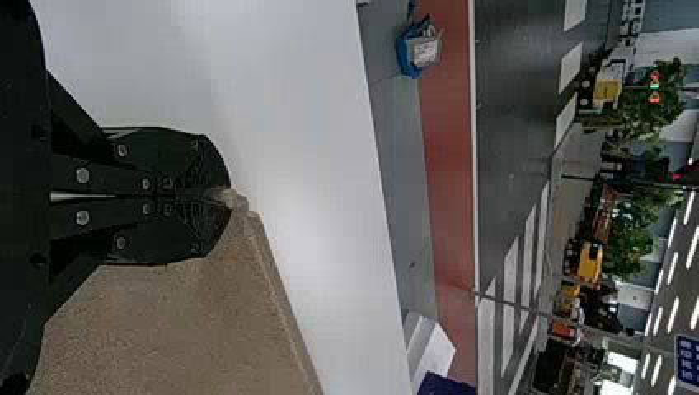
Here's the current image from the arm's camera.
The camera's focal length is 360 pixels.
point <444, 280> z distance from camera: 2.99 m
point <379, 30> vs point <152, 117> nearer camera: Point <152, 117>
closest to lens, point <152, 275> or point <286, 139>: Point <152, 275>
